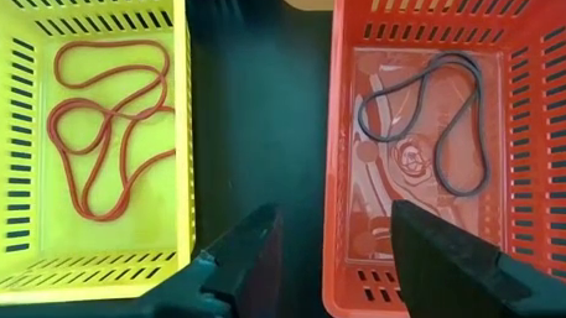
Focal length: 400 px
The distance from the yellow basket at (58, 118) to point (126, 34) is six centimetres.
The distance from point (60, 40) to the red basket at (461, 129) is twenty-four centimetres.
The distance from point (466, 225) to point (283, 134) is eleven centimetres.
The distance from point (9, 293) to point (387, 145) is nineteen centimetres.
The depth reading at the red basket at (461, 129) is twenty-two centimetres.
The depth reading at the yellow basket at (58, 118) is twenty-three centimetres.
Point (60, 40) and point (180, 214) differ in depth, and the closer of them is point (180, 214).
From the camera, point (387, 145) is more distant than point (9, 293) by five centimetres.
